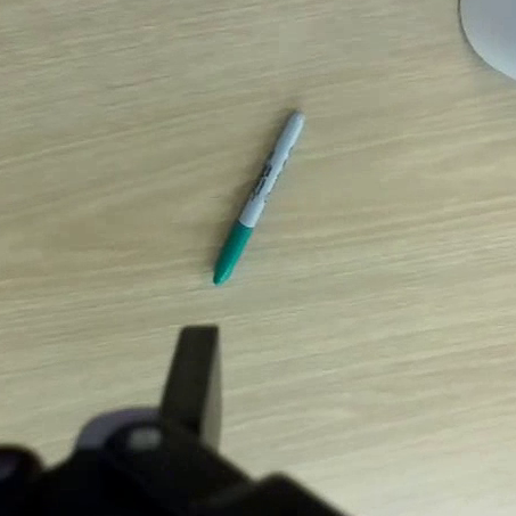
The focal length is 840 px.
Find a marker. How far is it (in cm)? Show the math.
Pixel: (236, 242)
Opposite edges: (215, 282), (300, 113)
Size in pixels = √((300 − 215)² + (282 − 113)²) = 189 px
True size ≈ 13.0 cm
Depth = focal length × true size / size in pixels = 840 × 13.0 / 189 = 57.8 cm
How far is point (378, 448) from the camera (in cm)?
69.2
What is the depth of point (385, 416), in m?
0.678
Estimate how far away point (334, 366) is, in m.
0.647
